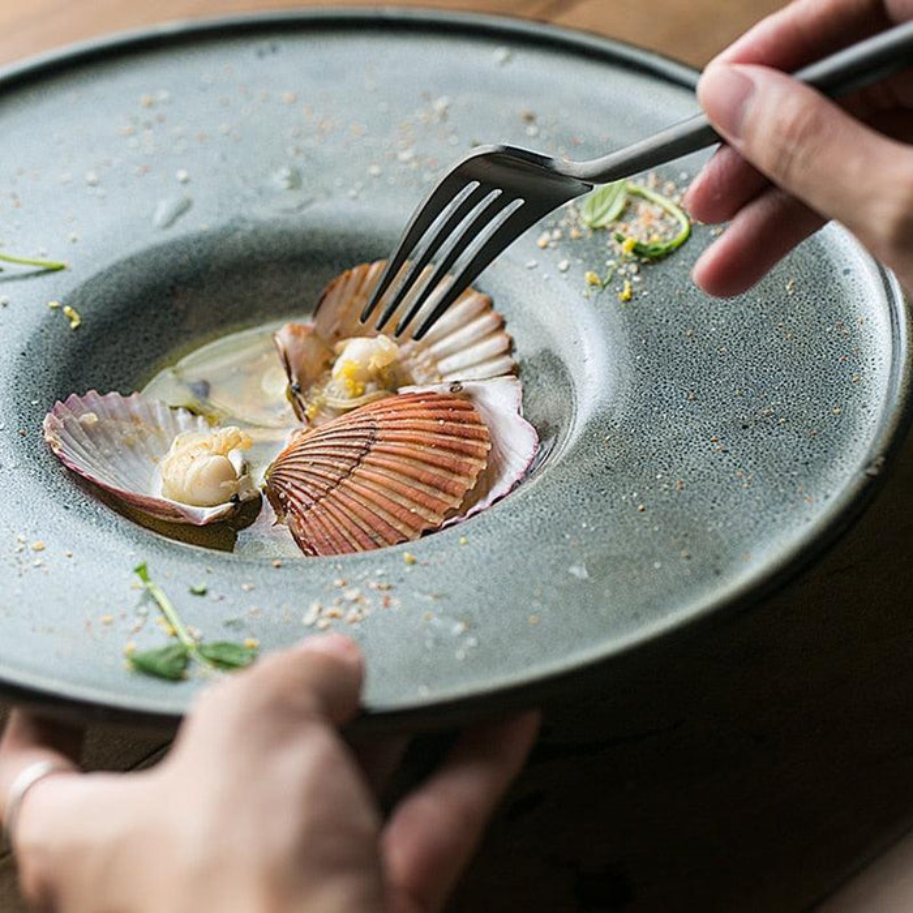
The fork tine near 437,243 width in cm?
Approx. 0.4 cm.
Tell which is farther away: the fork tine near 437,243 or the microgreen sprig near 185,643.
The fork tine.
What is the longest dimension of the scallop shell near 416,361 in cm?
Approx. 5.8 cm.
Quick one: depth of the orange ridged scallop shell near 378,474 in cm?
Approx. 45.9 cm.
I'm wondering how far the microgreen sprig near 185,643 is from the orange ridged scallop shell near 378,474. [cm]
Approx. 8.7 cm.
